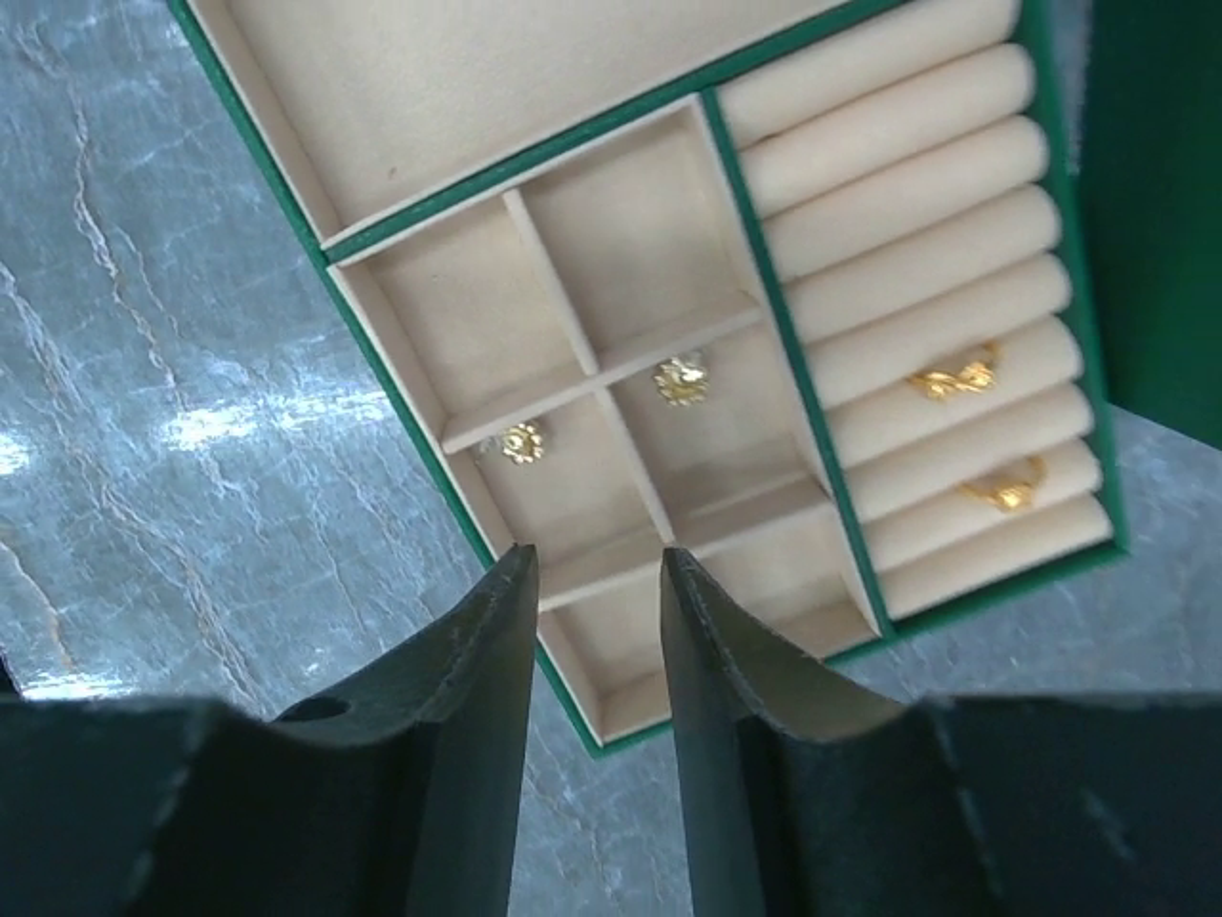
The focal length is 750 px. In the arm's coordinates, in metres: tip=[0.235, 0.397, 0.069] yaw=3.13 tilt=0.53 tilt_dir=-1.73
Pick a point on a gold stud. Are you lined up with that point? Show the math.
Gold stud: pixel (680, 381)
Where the gripper would land: (582, 474)
Offset right in the picture: about 0.024 m
Offset up in the picture: about 0.026 m
Picture right, in the arm's axes = (cos(yaw), sin(yaw)) = (cos(3.13), sin(3.13)) = (-1.000, 0.012)
Picture up, in the arm's axes = (-sin(yaw), cos(yaw)) = (-0.012, -1.000)
Move = offset right * picture right + offset up * picture up = 0.024 * (-1.000, 0.012) + 0.026 * (-0.012, -1.000) = (-0.024, -0.026) m
New position = tip + move = (0.235, 0.397) + (-0.024, -0.026) = (0.211, 0.371) m
Distance to move = sqrt((-0.024)^2 + (-0.026)^2) = 0.035 m
Lined up (within 0.02 m)? 0.035 >= 0.02, so no
